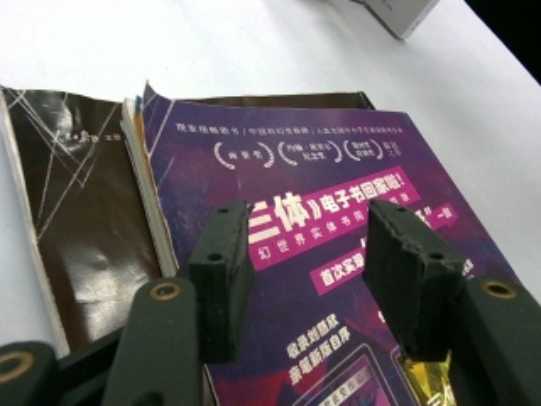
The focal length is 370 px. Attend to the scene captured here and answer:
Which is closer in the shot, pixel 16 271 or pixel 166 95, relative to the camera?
pixel 16 271

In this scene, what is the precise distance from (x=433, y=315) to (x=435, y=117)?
0.26 m

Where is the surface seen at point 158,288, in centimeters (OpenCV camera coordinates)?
(-2.2, 1.6, 7.1)

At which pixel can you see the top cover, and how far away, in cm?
(327, 254), 15.5 cm

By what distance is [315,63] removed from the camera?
10.28 inches

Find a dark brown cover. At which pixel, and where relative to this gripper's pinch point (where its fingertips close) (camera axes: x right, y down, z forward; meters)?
(81, 220), offset (-0.076, -0.002, 0.012)

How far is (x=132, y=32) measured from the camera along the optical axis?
199mm

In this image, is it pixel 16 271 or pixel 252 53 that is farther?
pixel 252 53

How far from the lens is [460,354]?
6.8 centimetres

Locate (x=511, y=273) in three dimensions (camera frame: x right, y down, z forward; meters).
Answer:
(0.136, 0.040, 0.202)

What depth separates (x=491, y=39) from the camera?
1.642 ft

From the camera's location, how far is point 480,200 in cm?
25.7

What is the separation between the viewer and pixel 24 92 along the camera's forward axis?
0.439 ft

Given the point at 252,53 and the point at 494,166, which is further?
the point at 494,166

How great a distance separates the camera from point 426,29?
40.6cm

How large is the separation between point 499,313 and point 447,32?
0.47 meters

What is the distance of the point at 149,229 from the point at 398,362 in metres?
0.11

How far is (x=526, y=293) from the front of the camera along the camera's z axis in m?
0.07

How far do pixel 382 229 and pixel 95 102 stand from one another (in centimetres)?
12.8
